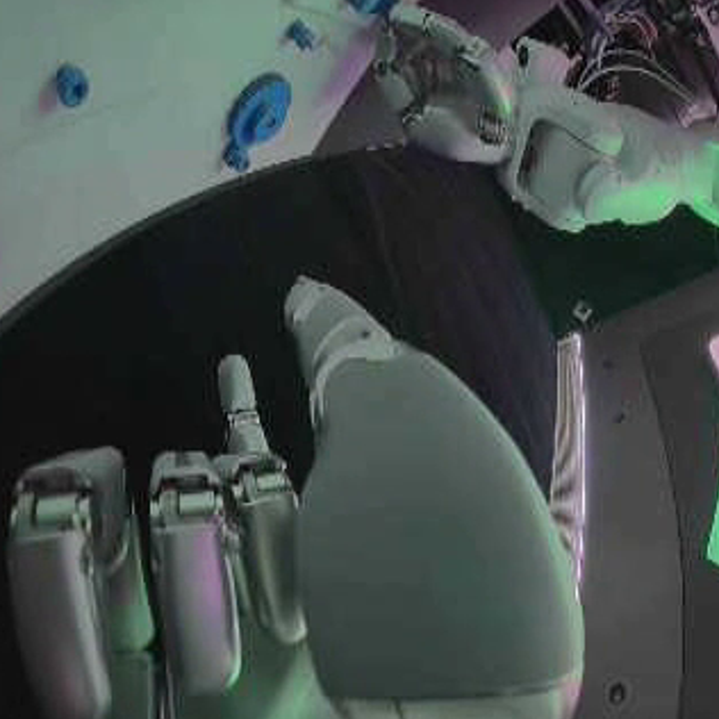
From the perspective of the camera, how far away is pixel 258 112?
217mm

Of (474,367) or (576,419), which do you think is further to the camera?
(576,419)

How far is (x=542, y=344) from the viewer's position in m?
2.11

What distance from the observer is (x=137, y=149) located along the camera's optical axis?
157 mm

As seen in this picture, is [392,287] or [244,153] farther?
[392,287]

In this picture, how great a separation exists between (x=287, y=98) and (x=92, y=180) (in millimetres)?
163

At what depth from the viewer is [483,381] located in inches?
50.40

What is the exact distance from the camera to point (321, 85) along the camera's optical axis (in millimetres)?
270

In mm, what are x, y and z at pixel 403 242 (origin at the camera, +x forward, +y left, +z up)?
(1165, -173, 362)

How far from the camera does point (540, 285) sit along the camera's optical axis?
2390 millimetres

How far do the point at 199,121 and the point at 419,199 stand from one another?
53.17 inches

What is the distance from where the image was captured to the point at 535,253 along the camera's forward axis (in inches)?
93.43

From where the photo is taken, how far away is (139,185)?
0.601ft

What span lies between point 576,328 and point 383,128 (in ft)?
8.75

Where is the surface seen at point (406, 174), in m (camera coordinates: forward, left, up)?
(1.394, -0.232, 0.712)

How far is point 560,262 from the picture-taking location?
2360 mm

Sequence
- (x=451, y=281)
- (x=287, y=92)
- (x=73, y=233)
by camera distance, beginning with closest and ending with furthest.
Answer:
(x=73, y=233), (x=287, y=92), (x=451, y=281)

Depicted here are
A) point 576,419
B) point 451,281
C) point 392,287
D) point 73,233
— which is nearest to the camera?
point 73,233

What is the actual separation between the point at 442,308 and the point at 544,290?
1.76m

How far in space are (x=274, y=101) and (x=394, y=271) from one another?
861 millimetres

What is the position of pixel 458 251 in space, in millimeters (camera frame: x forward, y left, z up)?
(1490, -495, 439)

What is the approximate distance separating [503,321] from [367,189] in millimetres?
1006
